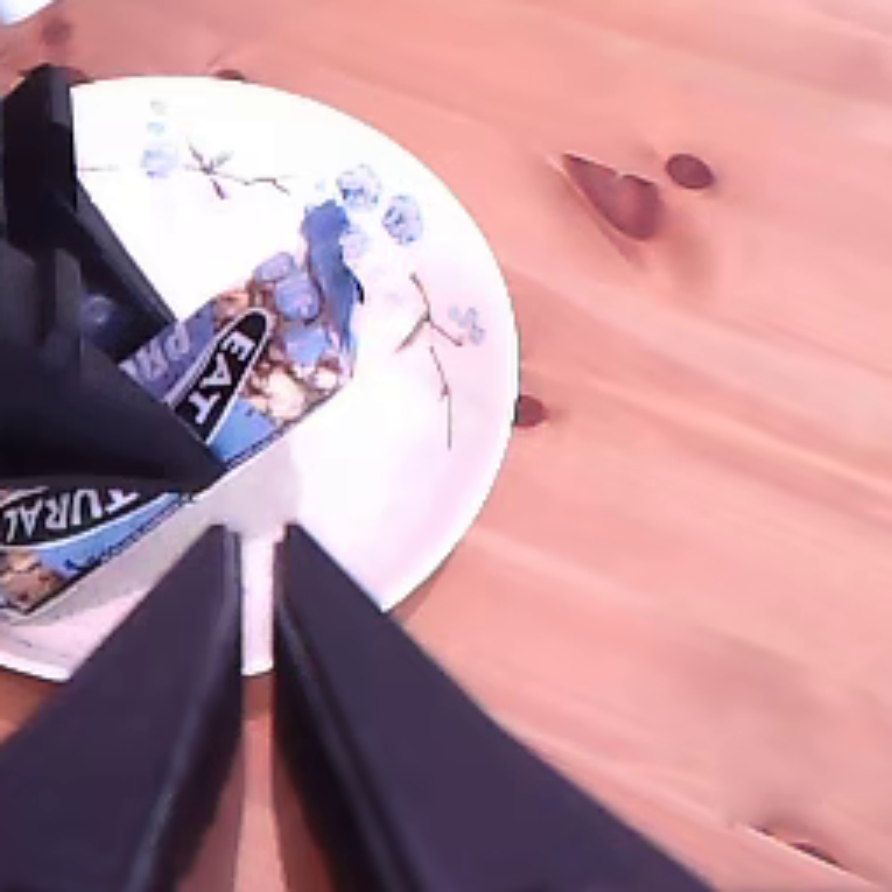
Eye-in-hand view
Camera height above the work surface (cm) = 38.0
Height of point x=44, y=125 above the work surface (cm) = 11.7
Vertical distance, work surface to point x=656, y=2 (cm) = 0.0
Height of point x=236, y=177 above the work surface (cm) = 1.7
